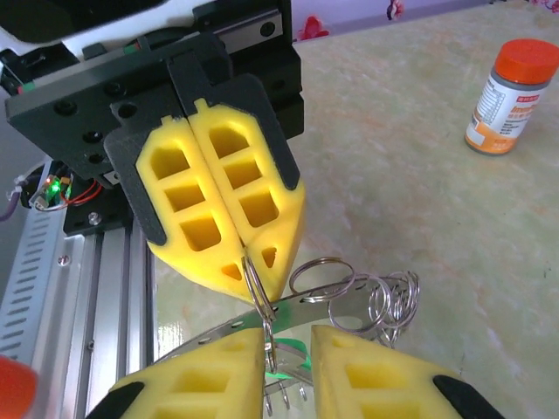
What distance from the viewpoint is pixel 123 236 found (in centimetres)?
35.3

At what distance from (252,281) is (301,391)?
0.600 ft

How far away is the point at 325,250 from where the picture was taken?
0.321m

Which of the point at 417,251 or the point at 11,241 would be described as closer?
the point at 417,251

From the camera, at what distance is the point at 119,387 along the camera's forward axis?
6.3 centimetres

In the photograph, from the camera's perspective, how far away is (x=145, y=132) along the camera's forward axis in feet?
0.343

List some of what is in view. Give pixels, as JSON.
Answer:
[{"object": "keyring", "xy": [323, 275]}]

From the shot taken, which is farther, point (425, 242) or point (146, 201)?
point (425, 242)

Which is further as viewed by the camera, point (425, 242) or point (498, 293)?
point (425, 242)

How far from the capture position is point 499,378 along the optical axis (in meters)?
0.241

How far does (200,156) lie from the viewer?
10.4 centimetres

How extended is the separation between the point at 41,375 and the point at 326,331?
29.3 cm

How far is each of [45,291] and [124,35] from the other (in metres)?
0.294

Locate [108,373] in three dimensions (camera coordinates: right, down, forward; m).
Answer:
(-0.138, 0.130, 0.268)

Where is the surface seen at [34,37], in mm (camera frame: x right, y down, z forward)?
(-65, -45, 89)

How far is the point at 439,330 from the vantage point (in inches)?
10.47

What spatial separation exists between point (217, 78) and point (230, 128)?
1.7 centimetres

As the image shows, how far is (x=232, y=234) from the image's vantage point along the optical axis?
0.103 metres
